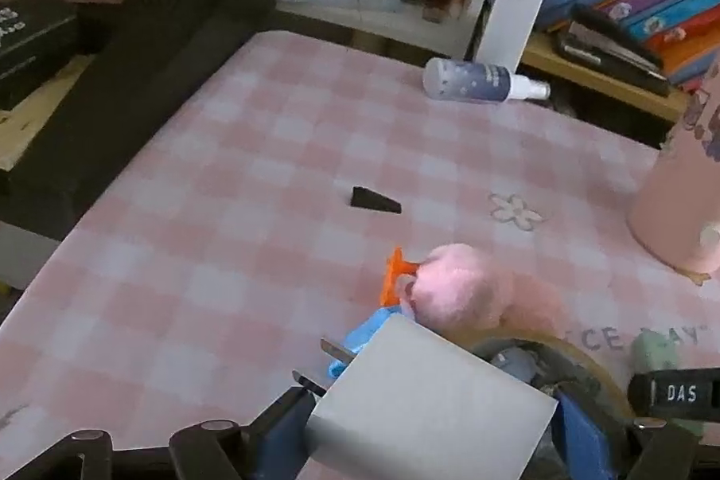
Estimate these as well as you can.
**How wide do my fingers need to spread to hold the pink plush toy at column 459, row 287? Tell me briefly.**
Around 3.2 cm, I'd say.

